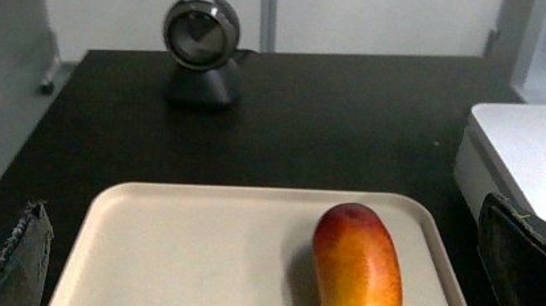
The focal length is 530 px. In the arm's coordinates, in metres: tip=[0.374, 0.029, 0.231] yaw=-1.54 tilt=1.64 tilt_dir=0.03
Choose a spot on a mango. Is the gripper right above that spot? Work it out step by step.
Mango: pixel (357, 275)
Spot straight below the gripper: below the image
Gap right in the image ≈ 0.089 m
Gap up in the image ≈ 0.182 m
Image right, in the arm's axes = (cos(yaw), sin(yaw)) = (cos(-1.54), sin(-1.54)) = (0.031, -1.000)
Image up, in the arm's axes = (-sin(yaw), cos(yaw)) = (1.000, 0.031)
Move = gap right × image right + gap up × image up = 0.089 × (0.031, -1.000) + 0.182 × (1.000, 0.031) = (0.185, -0.083) m
New position = tip + move = (0.374, 0.029) + (0.185, -0.083) = (0.559, -0.054) m
Distance to move = √(0.185² + (-0.083)²) = 0.203 m
Lined up (within 0.02 m)? 0.203 ≥ 0.02, so no
